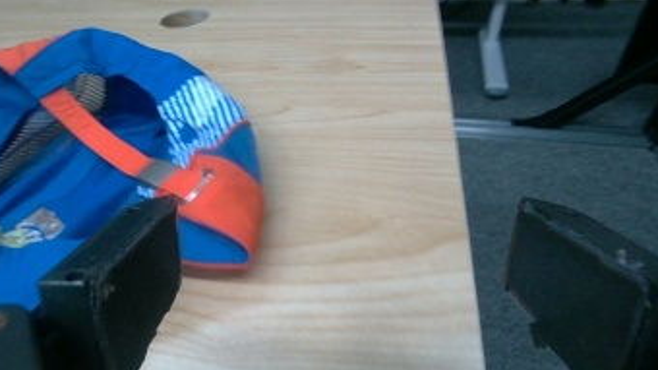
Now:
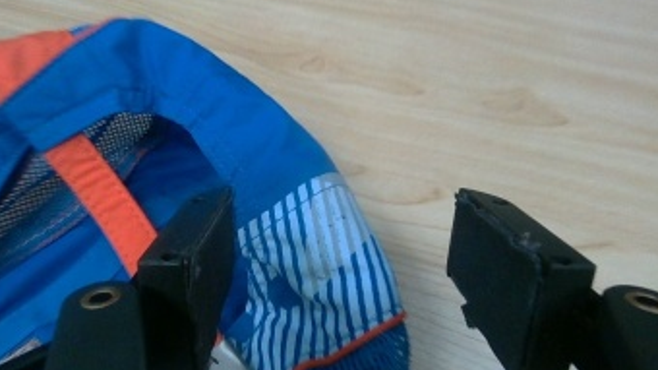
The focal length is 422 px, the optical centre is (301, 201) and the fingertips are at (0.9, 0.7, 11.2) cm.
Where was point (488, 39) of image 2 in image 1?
[317, 39]
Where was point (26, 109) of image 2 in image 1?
[29, 75]
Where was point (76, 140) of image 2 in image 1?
[59, 91]
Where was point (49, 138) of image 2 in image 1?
[43, 90]
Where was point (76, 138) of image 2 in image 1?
[59, 90]
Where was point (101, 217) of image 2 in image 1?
[79, 133]
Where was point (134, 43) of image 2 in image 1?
[88, 40]
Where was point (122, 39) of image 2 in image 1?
[81, 38]
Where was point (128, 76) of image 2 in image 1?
[87, 55]
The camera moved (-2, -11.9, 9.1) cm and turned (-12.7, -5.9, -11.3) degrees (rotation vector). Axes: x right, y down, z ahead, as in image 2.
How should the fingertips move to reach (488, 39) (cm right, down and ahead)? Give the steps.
Match in image 1: (317, 39)
Lens distortion: small
With the camera's turn undone = (317, 39) rotated by (12.7, 5.9, 11.3) degrees = (411, -71)
Shift in y = -71 - 39 = -110 px
Pixels from centre = -71 - 201 = -272 px
Depth = (focal length × move down - pixels from centre × move ahead) / shift = (422 × (-11.9) - (-272) × 9.1) / (-110) = (-5021.8 - (-2475.2)) / (-110) = -2546.6 / (-110) = 23.2 cm
Right of the camera = (x - centre x) × depth / focal length = (488 - 301) × 23.2 / 422 = 10.3 cm
Down from the camera = (y - centre y) × depth / focal length = (39 - 201) × 23.2 / 422 = -8.9 cm
Offset = (right, down, depth) - fingertips = (10.3, -8.9, 23.2) - (0.9, 0.7, 11.2) = (9.4, -9.6, 12.0) cm
Between the fingers? no
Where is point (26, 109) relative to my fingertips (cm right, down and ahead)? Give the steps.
Match in image 1: (29, 75)
Lens distortion: small
With the camera's turn undone = (29, 75) rotated by (12.7, 5.9, 11.3) degrees = (101, -76)
Shift in y = -76 - 109 = -185 px
Pixels from centre = -76 - 201 = -277 px
Depth = (focal length × move down - pixels from centre × move ahead) / shift = (422 × (-11.9) - (-277) × 9.1) / (-185) = (-5021.8 - (-2520.7)) / (-185) = -2501.1 / (-185) = 13.5 cm
Right of the camera = (x - centre x) × depth / focal length = (26 - 301) × 13.5 / 422 = -8.8 cm
Down from the camera = (y - centre y) × depth / focal length = (109 - 201) × 13.5 / 422 = -2.9 cm
Offset = (right, down, depth) - fingertips = (-8.8, -2.9, 13.5) - (0.9, 0.7, 11.2) = (-9.7, -3.6, 2.3) cm
Between the fingers? no
